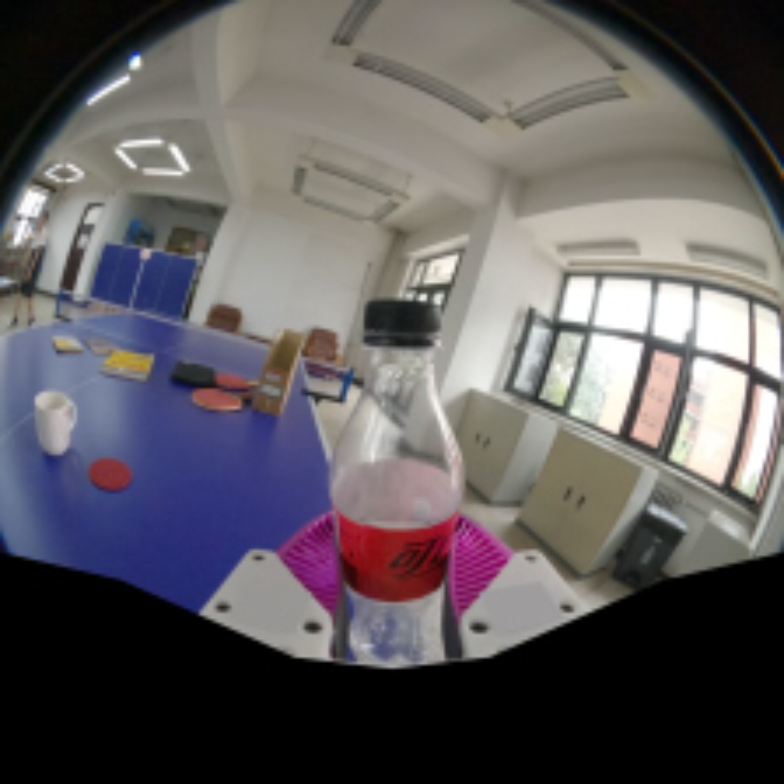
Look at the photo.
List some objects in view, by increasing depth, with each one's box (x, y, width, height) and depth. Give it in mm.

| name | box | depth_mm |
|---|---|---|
| red round coaster | [192, 388, 50, 22] | 791 |
| black pouch | [172, 360, 45, 28] | 918 |
| brown cardboard box | [252, 329, 52, 87] | 935 |
| red round coaster | [217, 371, 35, 21] | 1017 |
| beige metal cabinet | [518, 430, 140, 144] | 1821 |
| beige metal cabinet | [455, 388, 101, 116] | 2672 |
| brown chair | [206, 304, 36, 28] | 5286 |
| brown chair | [301, 329, 39, 35] | 6275 |

